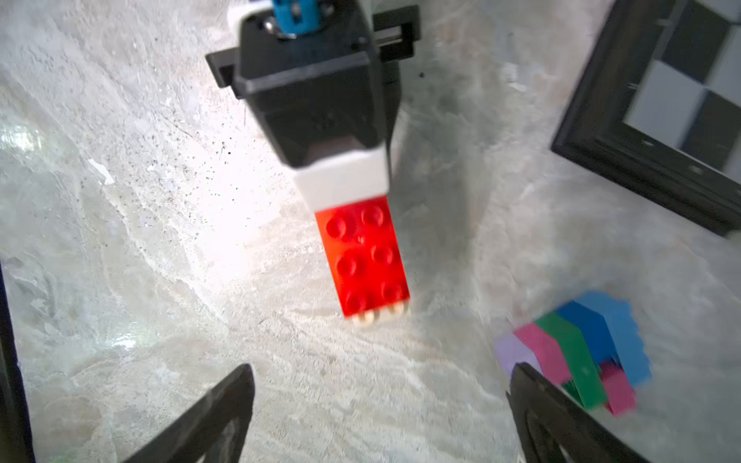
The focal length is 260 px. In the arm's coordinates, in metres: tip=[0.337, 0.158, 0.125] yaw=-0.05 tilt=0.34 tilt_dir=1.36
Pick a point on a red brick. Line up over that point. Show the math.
Red brick: pixel (367, 261)
Going straight down, the gripper lands at: (374, 316)
Error right in the picture ≈ -0.003 m
Error up in the picture ≈ 0.029 m
Picture right, in the arm's axes = (cos(yaw), sin(yaw)) = (cos(-0.05), sin(-0.05)) = (0.999, -0.050)
Picture up, in the arm's axes = (-sin(yaw), cos(yaw)) = (0.050, 0.999)
Move = error right * picture right + error up * picture up = -0.003 * (0.999, -0.050) + 0.029 * (0.050, 0.999) = (-0.002, 0.029) m
New position = tip + move = (0.337, 0.158) + (-0.002, 0.029) = (0.335, 0.187) m
Distance to move = sqrt((-0.002)^2 + 0.029^2) = 0.029 m
Lined up already (within 0.02 m)? 0.029 >= 0.02, so no
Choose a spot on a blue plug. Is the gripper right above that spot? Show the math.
Blue plug: pixel (294, 16)
Going straight down, the gripper lands at: (374, 316)
Error right in the picture ≈ -0.024 m
Error up in the picture ≈ 0.104 m
Picture right, in the arm's axes = (cos(yaw), sin(yaw)) = (cos(-0.05), sin(-0.05)) = (0.999, -0.050)
Picture up, in the arm's axes = (-sin(yaw), cos(yaw)) = (0.050, 0.999)
Move = error right * picture right + error up * picture up = -0.024 * (0.999, -0.050) + 0.104 * (0.050, 0.999) = (-0.019, 0.105) m
New position = tip + move = (0.337, 0.158) + (-0.019, 0.105) = (0.318, 0.263) m
Distance to move = sqrt((-0.019)^2 + 0.105^2) = 0.107 m
Lined up (within 0.02 m)? 0.107 >= 0.02, so no
